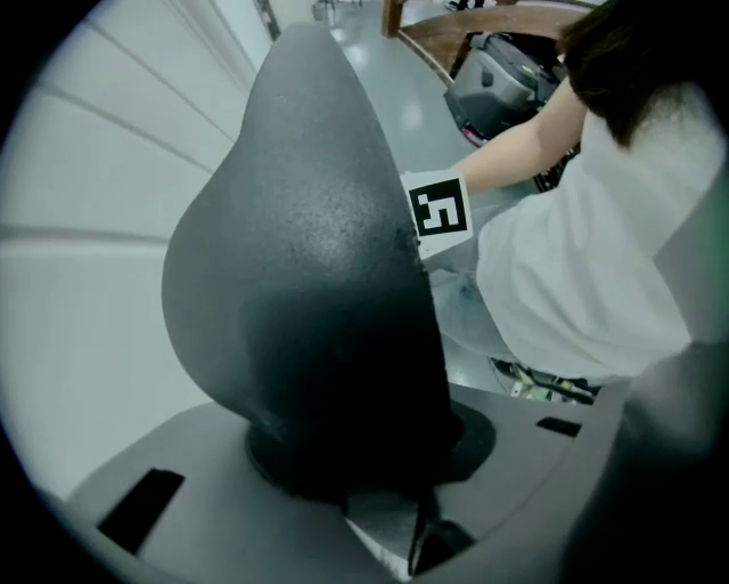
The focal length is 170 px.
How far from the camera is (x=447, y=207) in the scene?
15.0 cm

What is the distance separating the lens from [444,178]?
0.14 metres

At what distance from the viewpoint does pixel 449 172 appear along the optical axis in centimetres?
13.2

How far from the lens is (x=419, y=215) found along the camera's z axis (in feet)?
0.55

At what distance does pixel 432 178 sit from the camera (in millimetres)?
142

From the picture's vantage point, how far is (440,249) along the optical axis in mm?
177

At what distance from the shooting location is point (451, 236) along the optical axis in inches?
6.42

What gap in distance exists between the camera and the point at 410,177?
15.1 centimetres
